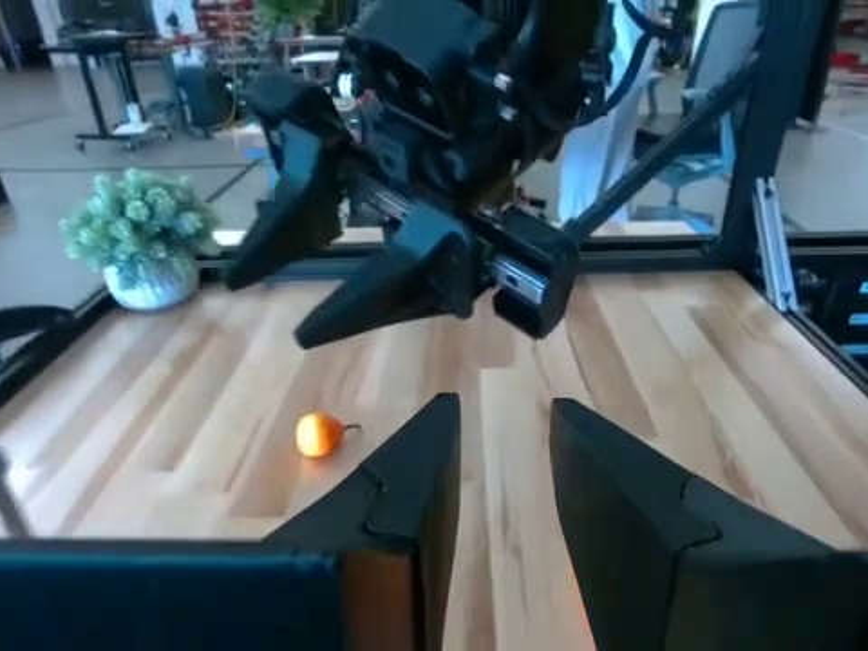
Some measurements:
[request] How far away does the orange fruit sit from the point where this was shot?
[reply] around 16.7 inches
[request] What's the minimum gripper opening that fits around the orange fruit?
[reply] around 1.4 inches
